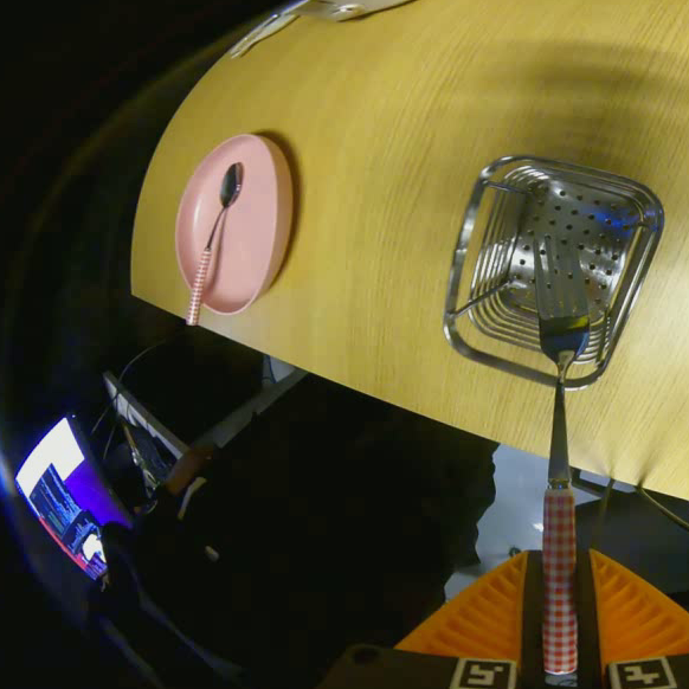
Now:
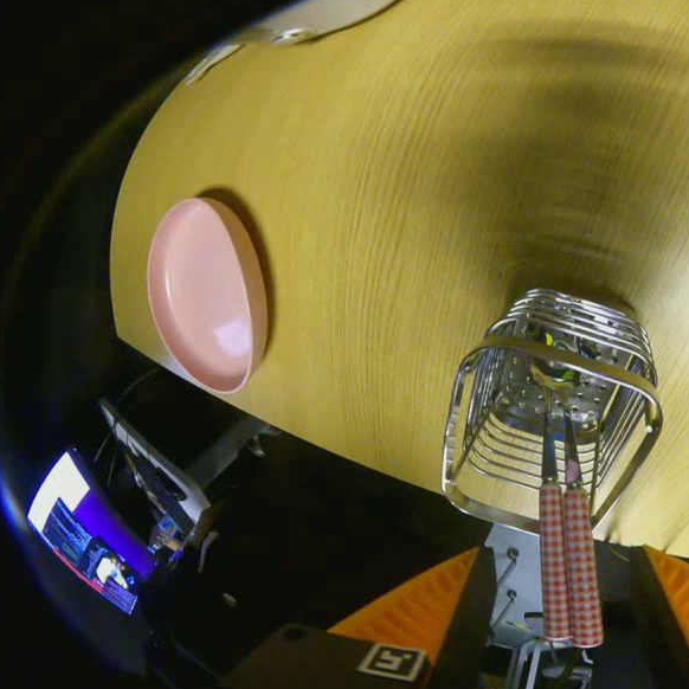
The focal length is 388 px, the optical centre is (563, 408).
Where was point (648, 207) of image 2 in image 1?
[642, 121]
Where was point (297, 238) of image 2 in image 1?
[330, 164]
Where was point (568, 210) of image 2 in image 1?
[574, 124]
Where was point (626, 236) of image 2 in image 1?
[625, 142]
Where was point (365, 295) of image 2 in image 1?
[386, 207]
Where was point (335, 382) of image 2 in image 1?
[344, 301]
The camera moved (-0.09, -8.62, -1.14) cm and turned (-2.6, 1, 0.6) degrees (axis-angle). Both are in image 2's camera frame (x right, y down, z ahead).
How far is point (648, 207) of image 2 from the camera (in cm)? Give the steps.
Same point in image 1: (642, 121)
Lens distortion: too large to triangulate
Depth by eye ≈ 16.5 cm
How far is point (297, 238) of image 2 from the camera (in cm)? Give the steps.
Same point in image 1: (330, 164)
Lens distortion: too large to triangulate
Depth by eye ≈ 19.5 cm
